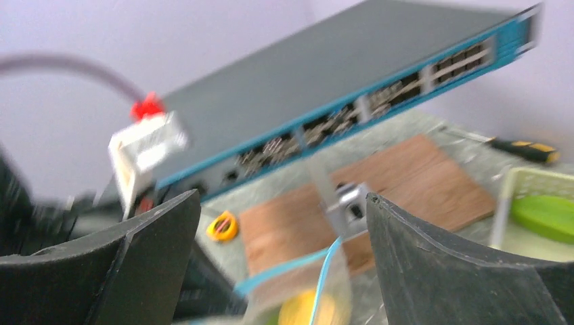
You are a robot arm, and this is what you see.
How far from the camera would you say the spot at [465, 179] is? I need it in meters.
0.534 m.
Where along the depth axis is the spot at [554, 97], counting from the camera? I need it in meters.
0.471 m.
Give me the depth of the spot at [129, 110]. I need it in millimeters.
641 mm.
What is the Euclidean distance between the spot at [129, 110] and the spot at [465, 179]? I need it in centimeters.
69.8 cm.
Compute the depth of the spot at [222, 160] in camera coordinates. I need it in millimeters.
276 mm.
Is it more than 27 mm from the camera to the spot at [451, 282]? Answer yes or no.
Yes.
